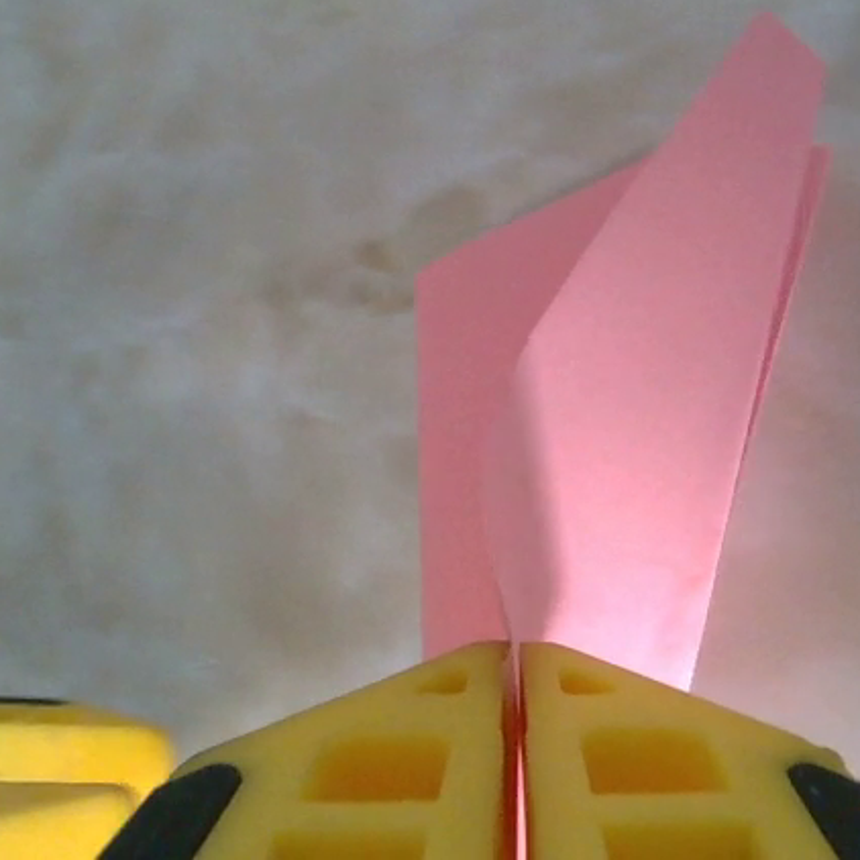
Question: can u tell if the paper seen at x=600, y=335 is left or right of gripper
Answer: Right.

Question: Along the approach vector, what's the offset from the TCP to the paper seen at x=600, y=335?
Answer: 7.8 centimetres.

